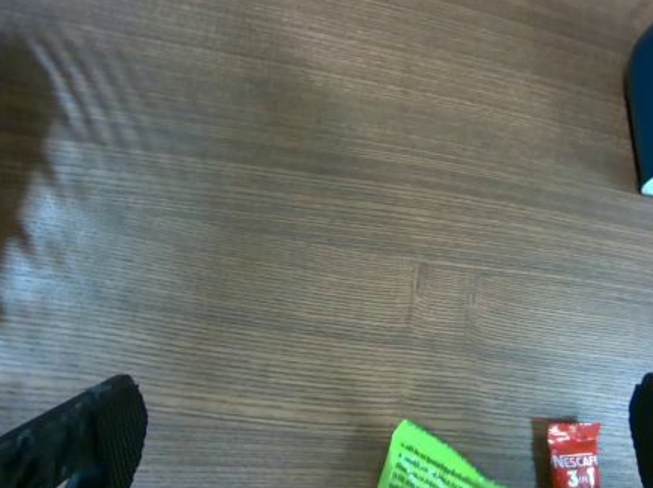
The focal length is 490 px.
**Question:** If this photo were flipped left-to-right, would the green packet at x=427, y=470 appear to the left or right of the red sachet at x=572, y=437?
**Answer:** right

**Question:** Hauling the green packet at x=427, y=470 over to the red sachet at x=572, y=437, which side of the green packet at x=427, y=470 is the trailing side, right or left?
**Answer:** left

